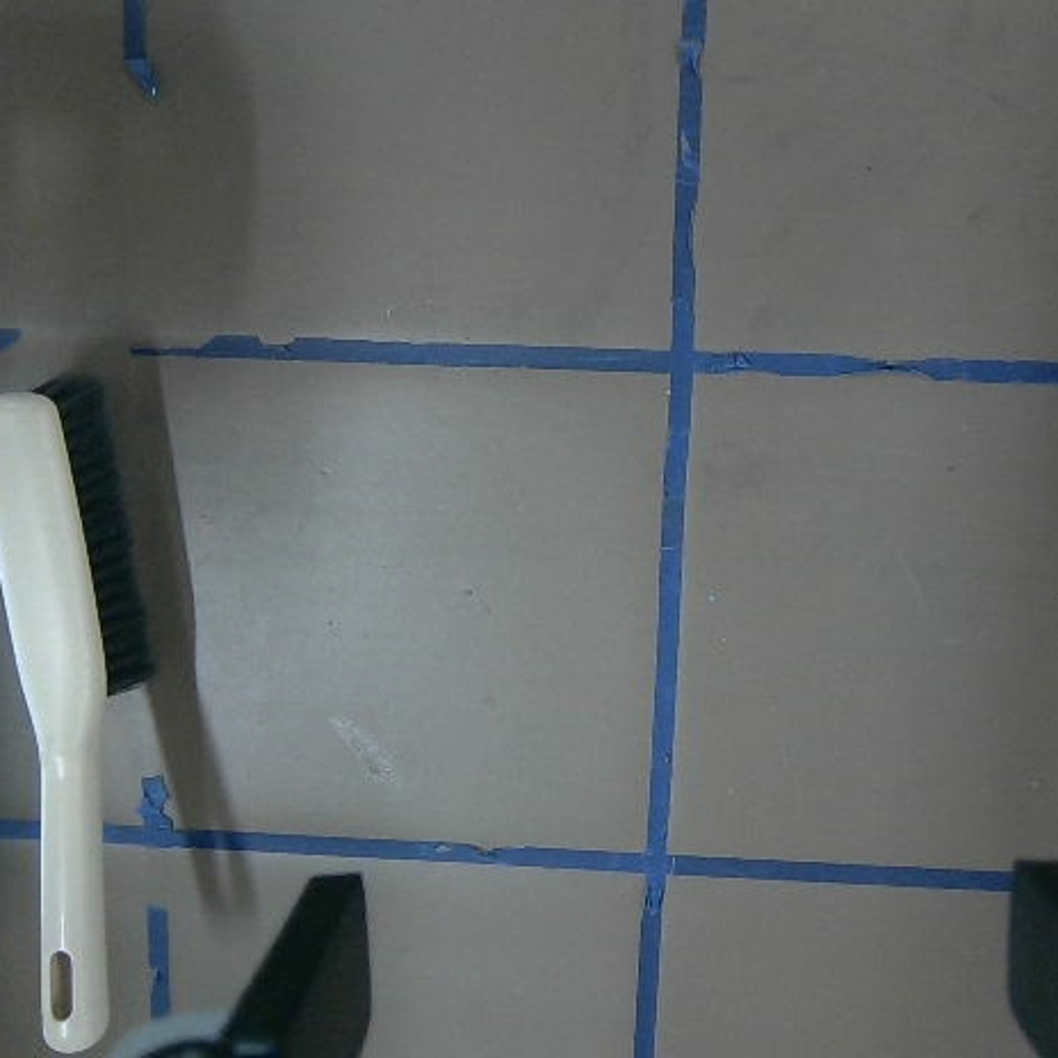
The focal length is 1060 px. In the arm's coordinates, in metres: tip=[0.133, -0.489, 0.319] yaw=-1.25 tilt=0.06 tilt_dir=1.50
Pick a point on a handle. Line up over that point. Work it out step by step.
Handle: pixel (74, 885)
Where the gripper would land: (669, 573)
Offset right in the image: about -0.255 m
Offset up in the image: about -0.121 m
Image right, in the arm's axes = (cos(yaw), sin(yaw)) = (cos(-1.25), sin(-1.25)) = (0.315, -0.949)
Image up, in the arm's axes = (-sin(yaw), cos(yaw)) = (0.949, 0.315)
Move = offset right * image right + offset up * image up = -0.255 * (0.315, -0.949) + (-0.121) * (0.949, 0.315) = (-0.195, 0.204) m
Goal = tip + move = (0.133, -0.489) + (-0.195, 0.204) = (-0.062, -0.285) m
Distance to move = sqrt((-0.195)^2 + 0.204^2) = 0.282 m
Lined up already (within 0.02 m)? 0.282 >= 0.02, so no
